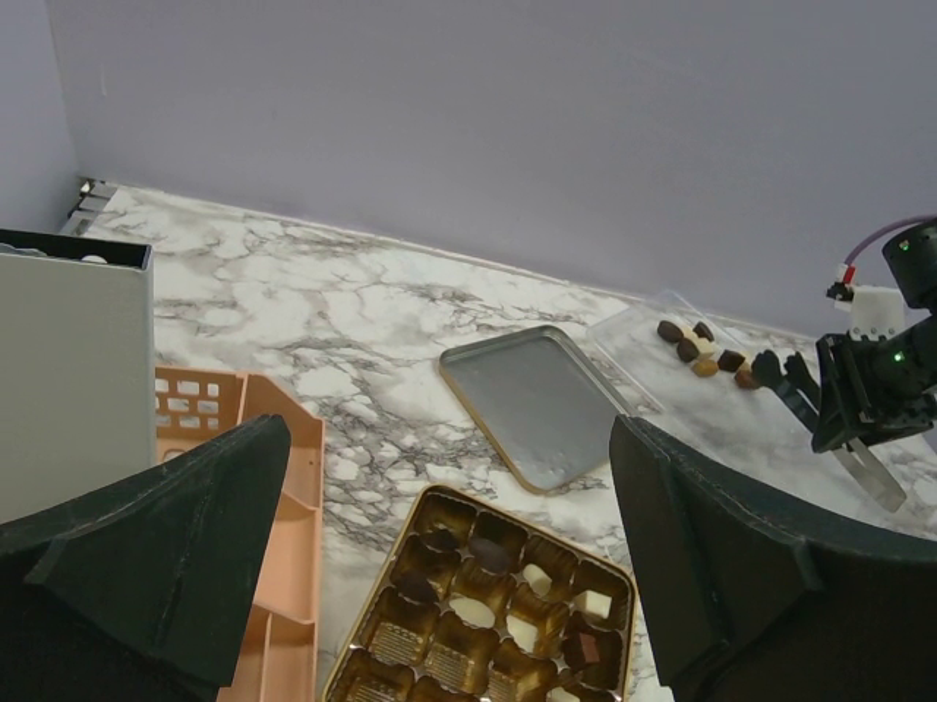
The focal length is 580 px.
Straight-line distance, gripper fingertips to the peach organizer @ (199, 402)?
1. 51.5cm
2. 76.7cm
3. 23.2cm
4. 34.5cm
4

